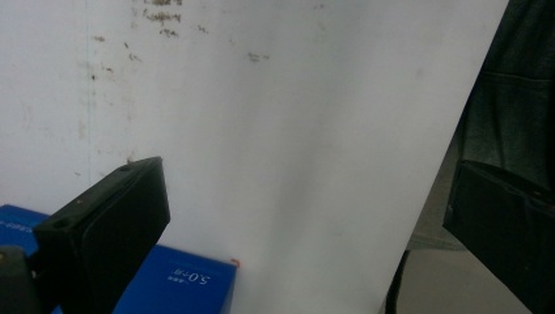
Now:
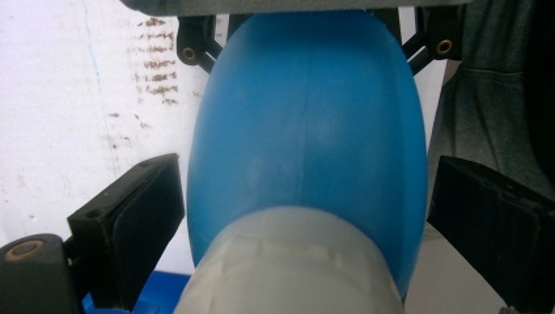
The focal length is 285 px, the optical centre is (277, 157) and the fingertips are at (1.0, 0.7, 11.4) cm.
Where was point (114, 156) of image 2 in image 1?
[91, 89]
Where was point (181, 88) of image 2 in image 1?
[185, 18]
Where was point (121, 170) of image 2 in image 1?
[96, 108]
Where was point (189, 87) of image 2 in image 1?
[194, 18]
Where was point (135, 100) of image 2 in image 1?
[128, 24]
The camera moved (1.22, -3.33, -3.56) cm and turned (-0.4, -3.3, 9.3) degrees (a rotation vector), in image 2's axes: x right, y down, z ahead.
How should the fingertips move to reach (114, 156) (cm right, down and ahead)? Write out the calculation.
Match in image 1: (91, 89)
Lens distortion: small
With the camera's turn undone = (91, 89) rotated by (0.4, 3.3, -9.3) degrees = (105, 118)
Parallax in y = 118 - 156 = -38 px
Pixels from centre = 118 - 157 = -39 px
Depth = (focal length * move down - pixels from centre * move ahead) / parallax = (285 * (-3.33) - (-39) * (-3.56)) / (-38) = (-949.05 - 138.84) / (-38) = -1087.89 / (-38) = 28.6 cm
Right of the camera ≈ -16.5 cm
Down from the camera ≈ -0.1 cm
From the fingertips = (right, down, depth) - fingertips = (-16.5, -0.1, 28.6) - (1.0, 0.7, 11.4) = (-17.5, -0.8, 17.2) cm
Between the fingers? no
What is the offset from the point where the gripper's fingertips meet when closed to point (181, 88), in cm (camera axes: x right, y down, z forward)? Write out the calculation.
Match in image 1: (185, 18)
Lens distortion: small
With the camera's turn undone = (185, 18) rotated by (0.4, 3.3, -9.3) degrees = (182, 33)
Parallax in y = 33 - 88 = -55 px
Pixels from centre = 33 - 157 = -124 px
Depth = (focal length * move down - pixels from centre * move ahead) / parallax = (285 * (-3.33) - (-124) * (-3.56)) / (-55) = (-949.05 - 441.44) / (-55) = -1390.49 / (-55) = 25.3 cm
Right of the camera = (x - centre x) * depth / focal length = (181 - 277) * 25.3 / 285 = -8.5 cm
Down from the camera = (y - centre y) * depth / focal length = (88 - 157) * 25.3 / 285 = -6.1 cm
From the fingertips = (right, down, depth) - fingertips = (-8.5, -6.1, 25.3) - (1.0, 0.7, 11.4) = (-9.5, -6.8, 13.9) cm
Between the fingers? no
